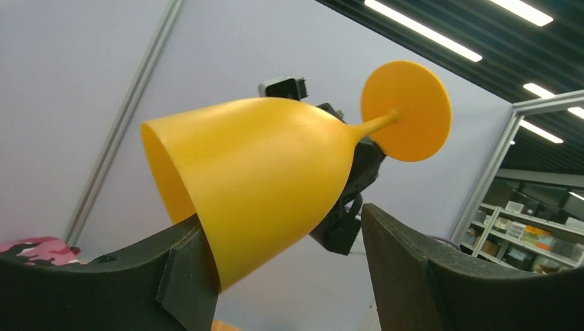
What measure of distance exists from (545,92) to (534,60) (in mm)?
507

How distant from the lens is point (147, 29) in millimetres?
778

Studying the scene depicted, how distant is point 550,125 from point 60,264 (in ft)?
14.14

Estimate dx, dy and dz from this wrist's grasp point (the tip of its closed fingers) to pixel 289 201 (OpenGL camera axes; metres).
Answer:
(-0.003, 0.005, 0.024)

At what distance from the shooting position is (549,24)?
2060 mm

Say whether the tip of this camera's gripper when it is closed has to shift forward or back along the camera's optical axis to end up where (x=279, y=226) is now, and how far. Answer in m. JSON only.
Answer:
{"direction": "back", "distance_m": 0.025}

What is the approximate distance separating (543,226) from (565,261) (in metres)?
0.50

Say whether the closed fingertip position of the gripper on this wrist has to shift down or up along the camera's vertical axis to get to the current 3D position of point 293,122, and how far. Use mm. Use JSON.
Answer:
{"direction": "up", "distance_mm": 40}

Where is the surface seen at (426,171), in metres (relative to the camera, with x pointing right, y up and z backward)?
(0.382, -0.008, -0.877)

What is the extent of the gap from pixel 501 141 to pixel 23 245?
1234mm

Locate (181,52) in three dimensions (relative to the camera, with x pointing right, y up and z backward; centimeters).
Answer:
(-32.3, 32.4, -82.4)

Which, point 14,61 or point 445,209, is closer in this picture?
point 14,61

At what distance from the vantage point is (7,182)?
1.900 feet

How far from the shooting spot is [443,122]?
0.19 m

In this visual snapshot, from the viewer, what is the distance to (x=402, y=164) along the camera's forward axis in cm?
87.2

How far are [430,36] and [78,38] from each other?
267.5cm

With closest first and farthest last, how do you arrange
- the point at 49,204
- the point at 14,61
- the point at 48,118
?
the point at 14,61 → the point at 48,118 → the point at 49,204

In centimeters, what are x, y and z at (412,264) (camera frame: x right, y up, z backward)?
(3.2, -2.6, -8.2)

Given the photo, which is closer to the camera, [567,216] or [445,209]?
[445,209]

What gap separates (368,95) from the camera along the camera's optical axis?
23.6 cm

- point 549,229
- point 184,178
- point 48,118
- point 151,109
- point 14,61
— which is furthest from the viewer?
point 549,229

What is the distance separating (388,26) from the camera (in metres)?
2.82

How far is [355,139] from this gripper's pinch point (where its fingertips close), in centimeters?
5.3

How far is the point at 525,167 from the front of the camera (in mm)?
4543

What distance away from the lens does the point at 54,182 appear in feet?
2.30

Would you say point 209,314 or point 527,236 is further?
point 527,236

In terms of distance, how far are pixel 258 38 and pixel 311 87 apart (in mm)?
200
